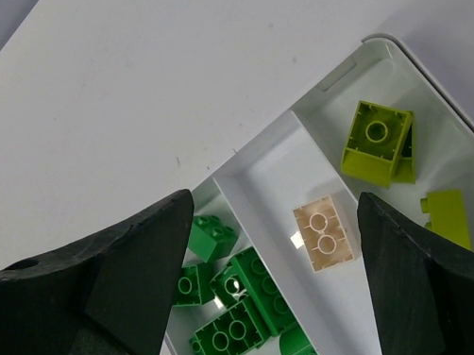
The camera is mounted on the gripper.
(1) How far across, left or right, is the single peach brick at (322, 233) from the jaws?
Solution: 30 millimeters right
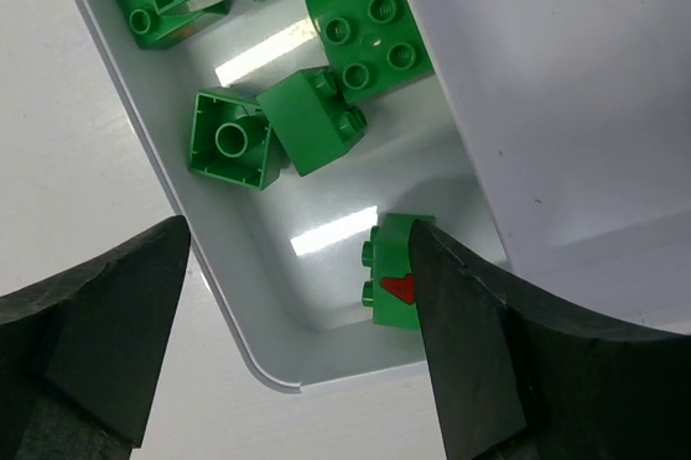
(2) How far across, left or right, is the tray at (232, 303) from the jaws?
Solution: 26 millimeters left
